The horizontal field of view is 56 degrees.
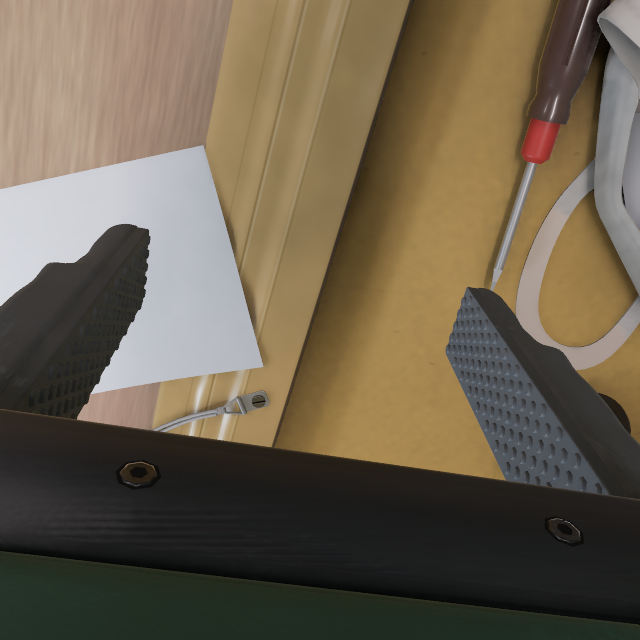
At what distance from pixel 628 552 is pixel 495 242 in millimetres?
306

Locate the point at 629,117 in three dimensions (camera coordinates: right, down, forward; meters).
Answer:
(0.154, -0.101, 0.300)

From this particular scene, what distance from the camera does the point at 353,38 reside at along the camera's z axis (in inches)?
11.09

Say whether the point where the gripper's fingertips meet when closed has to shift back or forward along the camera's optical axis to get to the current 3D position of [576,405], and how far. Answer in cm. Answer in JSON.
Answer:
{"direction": "back", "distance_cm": 5.9}

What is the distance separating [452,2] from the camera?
301mm

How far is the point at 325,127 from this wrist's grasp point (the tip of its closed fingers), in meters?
0.144

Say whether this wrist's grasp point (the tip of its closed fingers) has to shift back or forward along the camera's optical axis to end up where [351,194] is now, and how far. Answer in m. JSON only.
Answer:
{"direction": "forward", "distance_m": 0.130}

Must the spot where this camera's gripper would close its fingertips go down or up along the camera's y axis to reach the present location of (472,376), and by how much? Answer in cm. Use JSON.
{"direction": "down", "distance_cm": 2.4}

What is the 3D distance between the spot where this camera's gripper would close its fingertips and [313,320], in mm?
164

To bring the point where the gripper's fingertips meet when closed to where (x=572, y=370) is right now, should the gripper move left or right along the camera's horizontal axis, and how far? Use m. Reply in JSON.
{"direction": "right", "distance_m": 0.064}

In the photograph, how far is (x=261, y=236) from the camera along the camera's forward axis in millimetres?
327

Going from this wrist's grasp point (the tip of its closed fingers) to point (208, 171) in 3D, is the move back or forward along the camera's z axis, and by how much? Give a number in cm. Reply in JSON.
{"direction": "forward", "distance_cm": 12.7}

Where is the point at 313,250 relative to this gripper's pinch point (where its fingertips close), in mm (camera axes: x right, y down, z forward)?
(1, -30, 143)

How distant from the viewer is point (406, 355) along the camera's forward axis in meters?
0.394

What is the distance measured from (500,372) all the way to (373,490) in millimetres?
88

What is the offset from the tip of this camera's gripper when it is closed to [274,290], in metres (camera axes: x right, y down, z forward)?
(-0.021, -0.009, 0.153)

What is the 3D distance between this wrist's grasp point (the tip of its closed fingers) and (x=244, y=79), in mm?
157

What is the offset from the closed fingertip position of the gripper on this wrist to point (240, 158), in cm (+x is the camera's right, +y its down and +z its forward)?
(-3.6, -7.5, 12.5)

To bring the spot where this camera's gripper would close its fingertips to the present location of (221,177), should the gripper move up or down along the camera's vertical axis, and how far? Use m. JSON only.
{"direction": "up", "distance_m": 0.066}

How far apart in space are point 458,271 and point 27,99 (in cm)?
25.1
